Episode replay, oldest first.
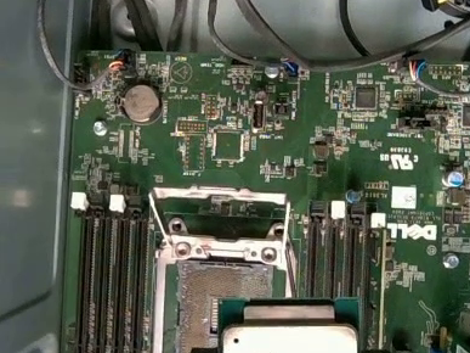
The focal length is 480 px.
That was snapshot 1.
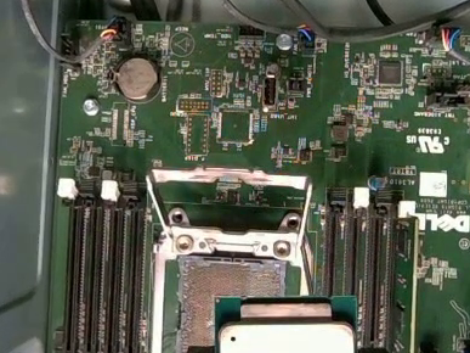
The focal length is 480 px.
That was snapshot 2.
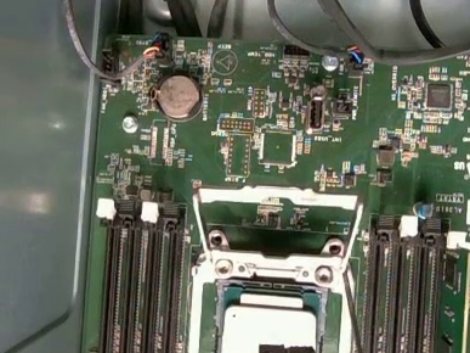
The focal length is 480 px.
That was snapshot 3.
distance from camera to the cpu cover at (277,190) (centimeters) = 23
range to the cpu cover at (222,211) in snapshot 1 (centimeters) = 26
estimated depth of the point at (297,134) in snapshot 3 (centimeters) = 23
